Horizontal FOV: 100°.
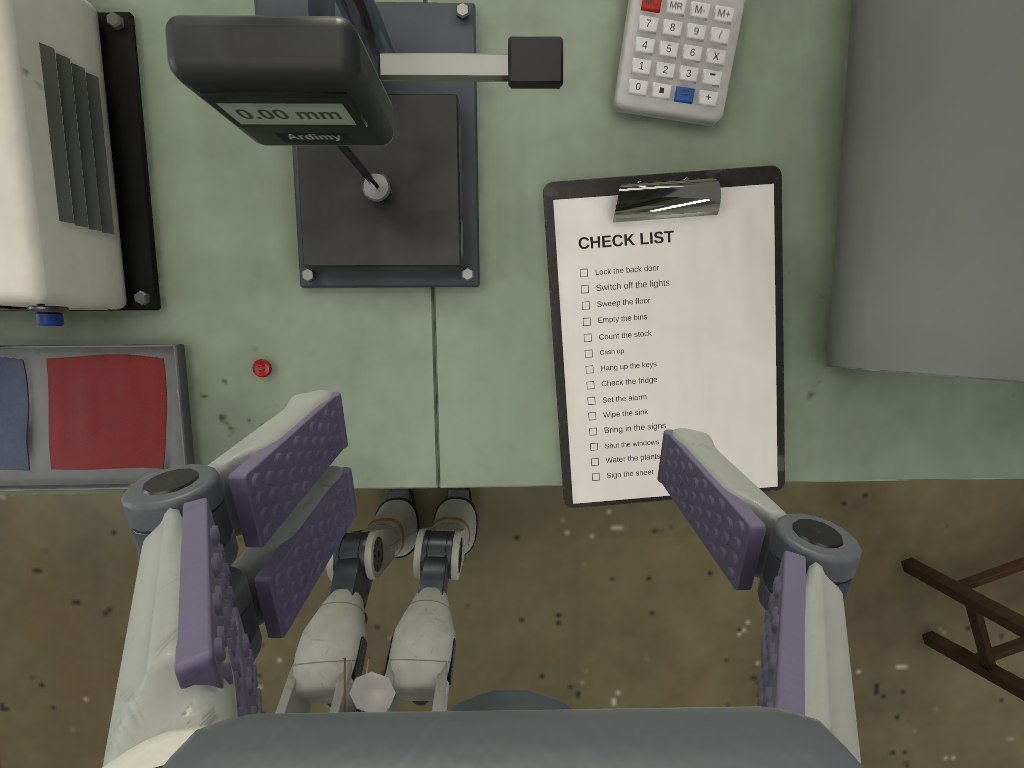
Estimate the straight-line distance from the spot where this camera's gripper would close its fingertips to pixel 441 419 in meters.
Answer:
0.30

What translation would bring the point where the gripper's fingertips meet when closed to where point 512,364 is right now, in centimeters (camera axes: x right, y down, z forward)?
(0.2, -4.5, 29.0)

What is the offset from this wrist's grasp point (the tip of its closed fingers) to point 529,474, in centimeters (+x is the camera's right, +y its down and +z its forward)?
(2.0, 6.6, 30.2)

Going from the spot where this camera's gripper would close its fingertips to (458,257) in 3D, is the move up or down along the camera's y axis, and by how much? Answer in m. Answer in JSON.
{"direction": "up", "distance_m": 0.138}

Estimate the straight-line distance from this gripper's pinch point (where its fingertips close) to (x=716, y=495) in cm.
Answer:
5.8

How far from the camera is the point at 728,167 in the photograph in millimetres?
406

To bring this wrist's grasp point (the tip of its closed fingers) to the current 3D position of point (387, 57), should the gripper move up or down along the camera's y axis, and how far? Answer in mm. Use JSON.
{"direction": "up", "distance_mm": 180}

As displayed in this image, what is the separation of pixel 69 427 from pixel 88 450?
28mm

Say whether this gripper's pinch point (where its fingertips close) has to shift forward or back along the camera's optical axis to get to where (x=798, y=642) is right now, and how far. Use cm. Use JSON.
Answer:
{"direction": "back", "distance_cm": 6.5}

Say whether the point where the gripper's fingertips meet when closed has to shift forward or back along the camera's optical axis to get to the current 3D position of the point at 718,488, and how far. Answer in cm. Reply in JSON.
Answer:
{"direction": "back", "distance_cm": 2.6}

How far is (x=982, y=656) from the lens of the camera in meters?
1.18

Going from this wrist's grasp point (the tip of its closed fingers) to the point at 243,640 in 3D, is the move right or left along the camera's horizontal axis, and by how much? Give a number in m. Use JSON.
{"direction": "left", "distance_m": 0.051}

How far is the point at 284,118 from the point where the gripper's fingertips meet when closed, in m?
0.22

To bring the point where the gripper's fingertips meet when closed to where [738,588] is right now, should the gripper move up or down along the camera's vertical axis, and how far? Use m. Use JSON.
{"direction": "down", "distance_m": 0.021}

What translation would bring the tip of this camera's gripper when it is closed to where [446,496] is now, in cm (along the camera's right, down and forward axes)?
(-18.9, 30.2, 111.0)

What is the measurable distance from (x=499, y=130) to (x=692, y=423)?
1.107 ft

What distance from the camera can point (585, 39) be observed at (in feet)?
1.28

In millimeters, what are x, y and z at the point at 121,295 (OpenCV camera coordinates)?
(-355, -81, 388)

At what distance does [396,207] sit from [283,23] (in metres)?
0.19

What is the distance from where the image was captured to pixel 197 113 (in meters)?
0.39
